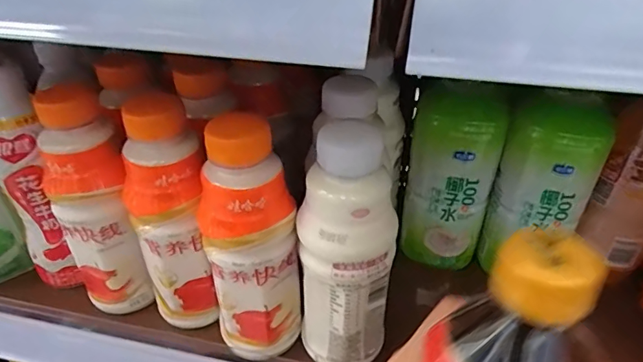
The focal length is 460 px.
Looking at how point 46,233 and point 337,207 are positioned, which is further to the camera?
point 46,233

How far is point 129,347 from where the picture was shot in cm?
38.3

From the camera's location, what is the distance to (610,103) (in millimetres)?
334

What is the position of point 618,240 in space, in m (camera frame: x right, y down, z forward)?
(0.254, 0.051, 0.394)

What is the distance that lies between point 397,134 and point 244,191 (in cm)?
17.3

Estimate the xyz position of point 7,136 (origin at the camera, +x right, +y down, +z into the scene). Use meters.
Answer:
(-0.233, -0.033, 0.342)

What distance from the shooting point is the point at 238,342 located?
0.353 metres

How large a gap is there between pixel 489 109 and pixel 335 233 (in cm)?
16.7

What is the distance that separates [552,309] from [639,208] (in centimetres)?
29.9

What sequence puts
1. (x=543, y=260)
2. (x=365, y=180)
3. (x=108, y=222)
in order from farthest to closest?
(x=108, y=222), (x=365, y=180), (x=543, y=260)

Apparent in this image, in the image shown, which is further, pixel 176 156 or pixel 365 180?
pixel 176 156

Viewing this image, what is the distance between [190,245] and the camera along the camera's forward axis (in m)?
0.338

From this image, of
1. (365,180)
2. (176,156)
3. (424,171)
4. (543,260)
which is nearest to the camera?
(543,260)

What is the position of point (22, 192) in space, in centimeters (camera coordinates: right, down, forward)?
(-23.9, 1.0, 36.8)

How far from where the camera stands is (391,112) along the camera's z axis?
382 mm

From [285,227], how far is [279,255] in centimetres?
2.0

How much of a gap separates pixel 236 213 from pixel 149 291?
174 mm

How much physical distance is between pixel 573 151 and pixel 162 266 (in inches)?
12.65

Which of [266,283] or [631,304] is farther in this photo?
[631,304]

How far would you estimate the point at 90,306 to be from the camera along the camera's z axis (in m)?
0.401

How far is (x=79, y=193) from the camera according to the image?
32.9 centimetres

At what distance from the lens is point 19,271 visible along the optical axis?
1.438 ft

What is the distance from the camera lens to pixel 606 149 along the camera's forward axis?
0.345m
